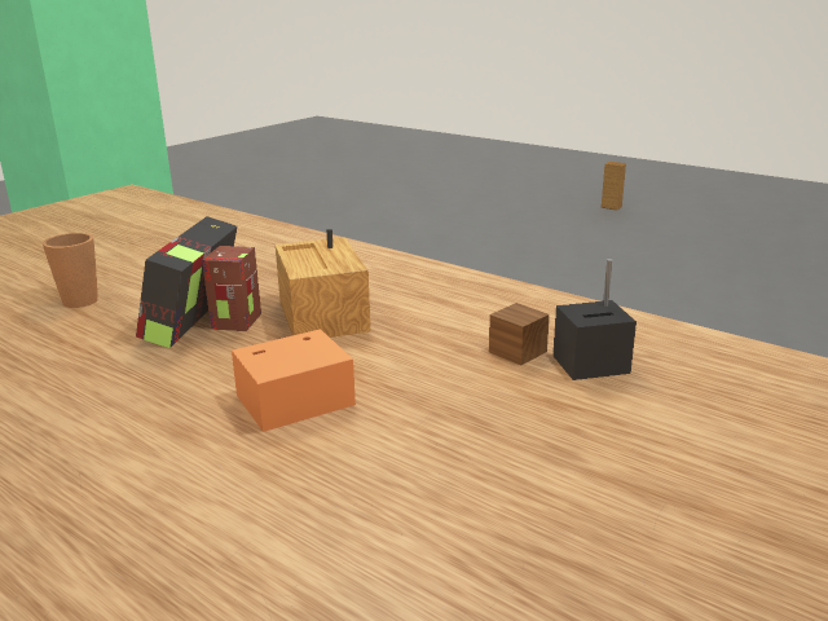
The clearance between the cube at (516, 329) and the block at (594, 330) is 0.4 inches.
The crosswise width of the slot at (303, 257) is 1.6 inches.
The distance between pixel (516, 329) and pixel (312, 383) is 8.8 inches.
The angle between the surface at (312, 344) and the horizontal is 2 degrees.
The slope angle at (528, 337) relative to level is 90 degrees.
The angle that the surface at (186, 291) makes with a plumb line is 16 degrees.
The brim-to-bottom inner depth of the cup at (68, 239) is 3.1 inches.
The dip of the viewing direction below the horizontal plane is 24 degrees.
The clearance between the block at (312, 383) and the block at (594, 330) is 8.7 inches.
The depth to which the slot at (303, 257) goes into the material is 0.2 inches.
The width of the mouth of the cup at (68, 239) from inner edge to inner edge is 2.0 inches.
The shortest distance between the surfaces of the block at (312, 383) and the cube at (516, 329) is 6.8 inches.
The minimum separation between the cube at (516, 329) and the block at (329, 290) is 5.6 inches.
